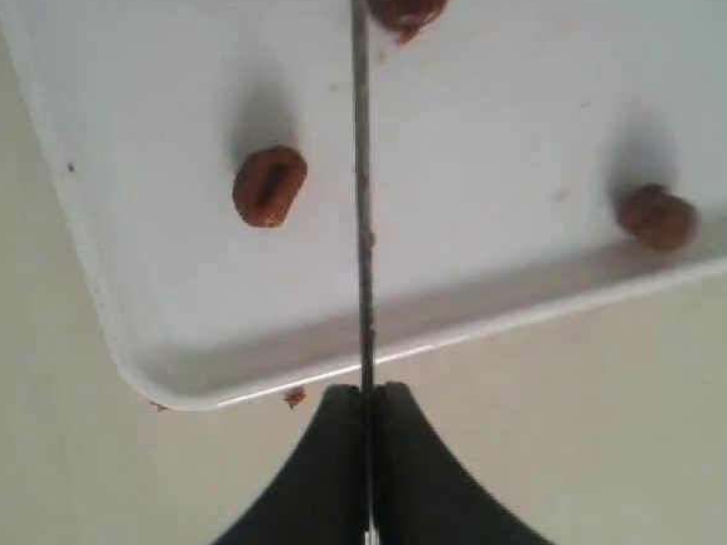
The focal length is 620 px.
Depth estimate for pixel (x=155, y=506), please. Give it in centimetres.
Along the camera's viewing axis, pixel (x=155, y=506) is 24.8 centimetres out.
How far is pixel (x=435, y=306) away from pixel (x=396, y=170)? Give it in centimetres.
The Euclidean distance from pixel (x=435, y=306) to pixel (x=396, y=170) measures 5.3 centimetres.
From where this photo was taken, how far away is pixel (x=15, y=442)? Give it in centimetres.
Pixel (x=15, y=442) is at a depth of 23.8 centimetres.
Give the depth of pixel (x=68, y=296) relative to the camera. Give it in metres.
Looking through the camera, pixel (x=68, y=296) is about 0.228 metres away.
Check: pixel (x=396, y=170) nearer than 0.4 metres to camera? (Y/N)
Y
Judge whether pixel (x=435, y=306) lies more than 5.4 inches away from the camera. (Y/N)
Y
